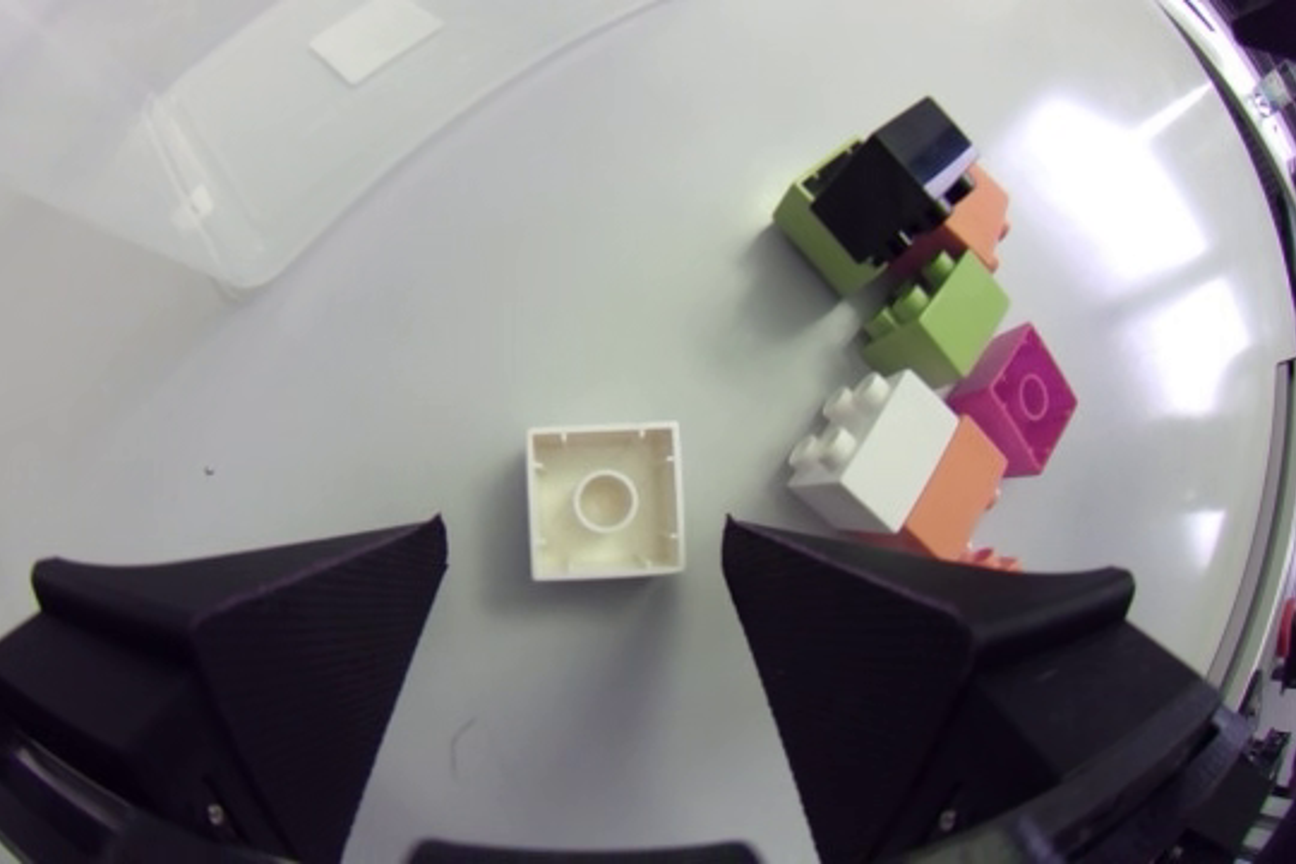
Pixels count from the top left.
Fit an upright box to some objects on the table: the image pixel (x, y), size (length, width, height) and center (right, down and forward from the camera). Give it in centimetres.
- white square toy block: [882, 442], [3.5, 2.7, 3.2], [5.0, 0.6, 12.6] cm

